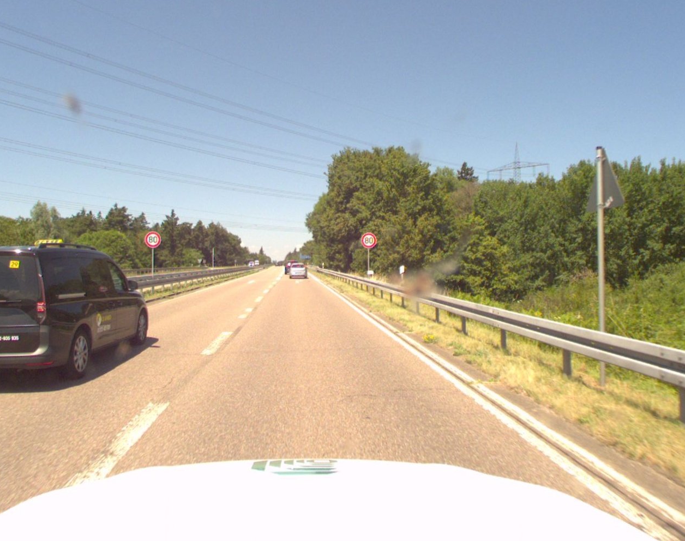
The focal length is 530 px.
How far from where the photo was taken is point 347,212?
51.6 metres

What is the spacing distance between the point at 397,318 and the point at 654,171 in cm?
5783

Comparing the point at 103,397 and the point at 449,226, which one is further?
the point at 449,226

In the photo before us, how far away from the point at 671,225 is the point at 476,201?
64.7 feet

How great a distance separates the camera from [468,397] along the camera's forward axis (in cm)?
607

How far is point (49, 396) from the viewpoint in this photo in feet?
19.1

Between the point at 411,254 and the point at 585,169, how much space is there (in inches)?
1338

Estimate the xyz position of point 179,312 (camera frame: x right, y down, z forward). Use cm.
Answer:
(-528, 131, 1649)

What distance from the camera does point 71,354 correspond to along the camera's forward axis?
6.58 m

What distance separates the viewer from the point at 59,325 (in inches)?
242

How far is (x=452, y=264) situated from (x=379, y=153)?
2042 centimetres

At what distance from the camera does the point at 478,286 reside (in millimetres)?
45715

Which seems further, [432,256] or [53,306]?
[432,256]

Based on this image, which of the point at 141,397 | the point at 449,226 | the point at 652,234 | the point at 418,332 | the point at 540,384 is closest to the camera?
the point at 141,397

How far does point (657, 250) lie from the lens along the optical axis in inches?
2209

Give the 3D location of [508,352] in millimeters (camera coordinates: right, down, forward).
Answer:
(2567, 1273, 8744)

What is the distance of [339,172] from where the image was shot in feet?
179

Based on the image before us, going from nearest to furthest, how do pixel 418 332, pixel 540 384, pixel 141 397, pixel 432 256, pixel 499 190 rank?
1. pixel 141 397
2. pixel 540 384
3. pixel 418 332
4. pixel 432 256
5. pixel 499 190

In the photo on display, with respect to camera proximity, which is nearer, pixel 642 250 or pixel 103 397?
pixel 103 397

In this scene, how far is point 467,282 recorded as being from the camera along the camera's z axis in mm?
44965

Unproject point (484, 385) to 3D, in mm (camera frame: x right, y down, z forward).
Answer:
(1711, 1394, 6805)

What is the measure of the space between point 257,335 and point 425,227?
88.4 feet

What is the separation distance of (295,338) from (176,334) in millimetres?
2749
